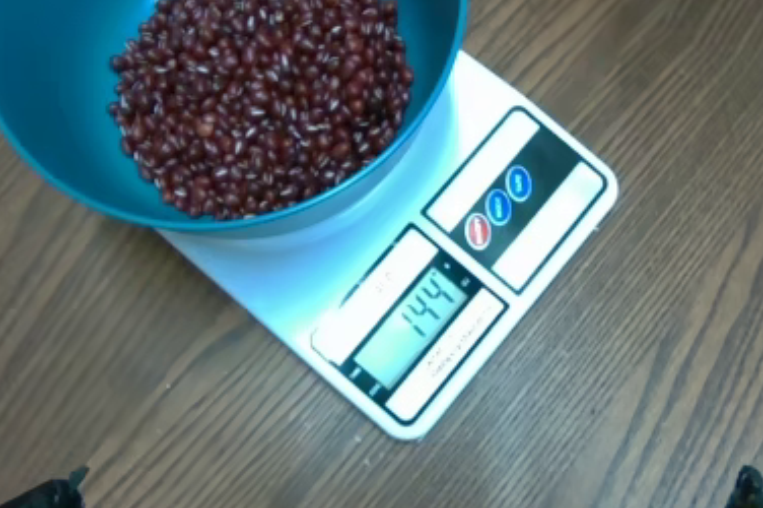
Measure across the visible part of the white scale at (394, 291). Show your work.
Actual size ≈ 15.2 cm
Edges: (286, 342), (511, 85)
Size in the image = √((511 − 286)² + (342 − 85)²) = 342 px
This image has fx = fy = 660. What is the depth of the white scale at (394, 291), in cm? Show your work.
Depth = focal length × actual size / size in the image = 660 × 15.2 / 342 = 29.3 cm
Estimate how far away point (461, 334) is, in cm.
27.9
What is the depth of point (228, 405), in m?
0.289
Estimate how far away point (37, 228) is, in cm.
31.0
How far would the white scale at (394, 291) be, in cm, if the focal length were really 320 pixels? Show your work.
Depth = focal length × actual size / size in the image = 320 × 15.2 / 342 = 14.2 cm
